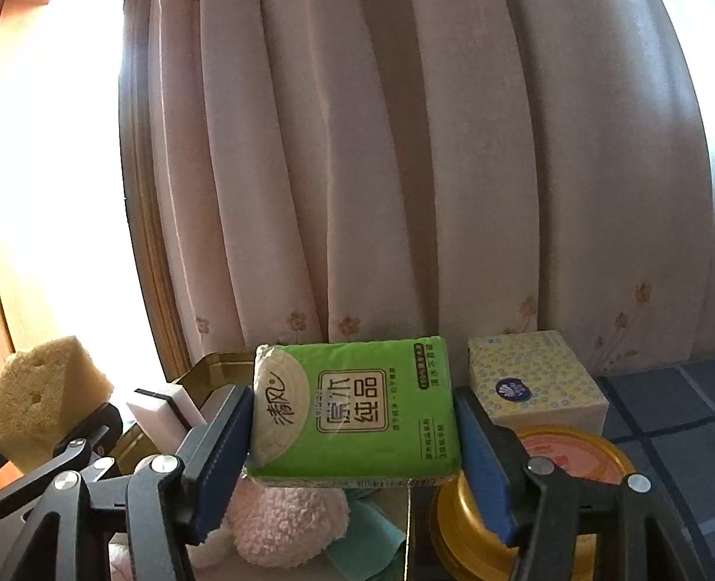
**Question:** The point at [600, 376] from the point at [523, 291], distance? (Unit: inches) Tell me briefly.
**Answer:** Somewhere around 5 inches.

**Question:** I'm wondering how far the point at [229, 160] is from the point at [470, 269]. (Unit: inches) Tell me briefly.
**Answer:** The distance is about 9 inches.

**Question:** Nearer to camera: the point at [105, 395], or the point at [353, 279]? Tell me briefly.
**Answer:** The point at [105, 395] is the nearer one.

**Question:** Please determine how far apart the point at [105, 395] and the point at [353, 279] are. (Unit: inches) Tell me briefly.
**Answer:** Close to 8 inches.

